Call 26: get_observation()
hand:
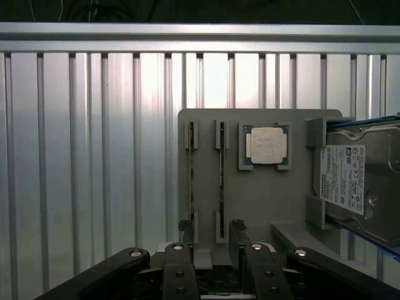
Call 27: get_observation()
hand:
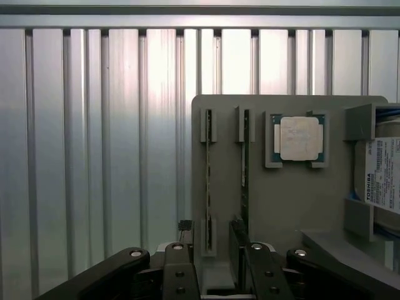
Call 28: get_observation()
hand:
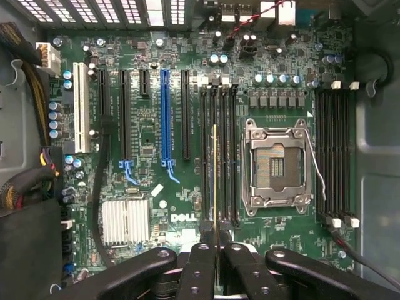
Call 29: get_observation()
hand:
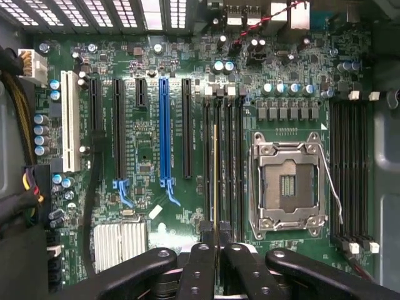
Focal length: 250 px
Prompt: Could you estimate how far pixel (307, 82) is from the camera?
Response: ~23.8 centimetres

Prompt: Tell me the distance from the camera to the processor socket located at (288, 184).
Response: ~23.6 centimetres

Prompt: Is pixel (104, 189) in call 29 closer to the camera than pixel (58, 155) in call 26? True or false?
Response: true

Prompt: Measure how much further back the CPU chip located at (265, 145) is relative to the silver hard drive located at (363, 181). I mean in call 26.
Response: ~7.9 centimetres

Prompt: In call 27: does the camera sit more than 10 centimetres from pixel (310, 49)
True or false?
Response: true

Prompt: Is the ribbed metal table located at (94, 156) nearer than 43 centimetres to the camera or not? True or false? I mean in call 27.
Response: true

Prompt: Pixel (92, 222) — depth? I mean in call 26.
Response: ~31.0 centimetres

